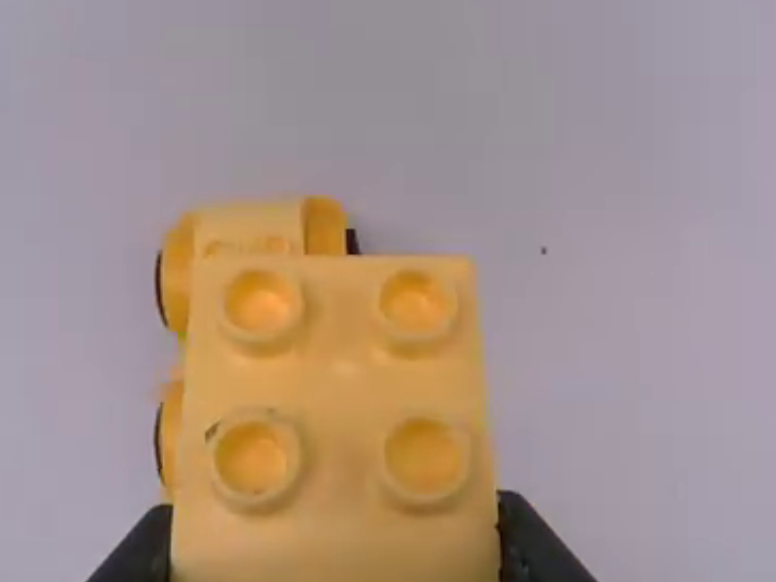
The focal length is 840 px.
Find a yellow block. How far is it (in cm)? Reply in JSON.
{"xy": [334, 548], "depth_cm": 8.0}
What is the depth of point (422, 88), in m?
0.29
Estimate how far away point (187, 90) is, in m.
0.30
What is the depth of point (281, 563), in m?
0.08
